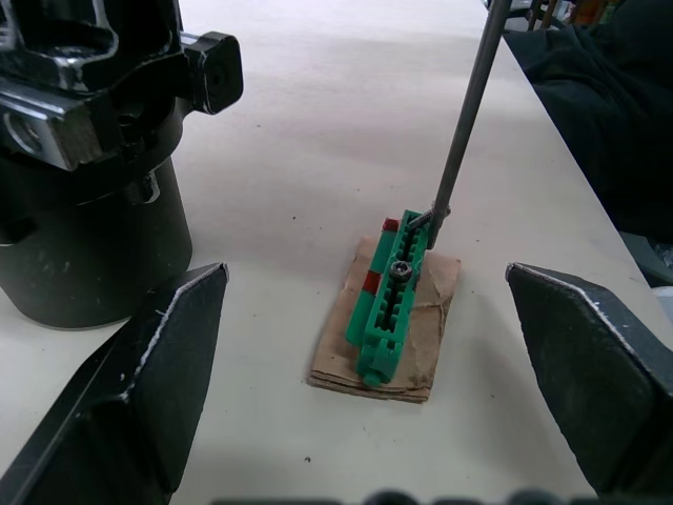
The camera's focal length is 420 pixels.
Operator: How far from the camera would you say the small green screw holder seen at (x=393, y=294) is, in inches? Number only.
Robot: 4.0
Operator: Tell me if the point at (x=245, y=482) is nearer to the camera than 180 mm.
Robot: yes
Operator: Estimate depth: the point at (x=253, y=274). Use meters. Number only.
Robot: 0.114
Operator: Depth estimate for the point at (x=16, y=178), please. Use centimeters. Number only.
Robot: 6.9
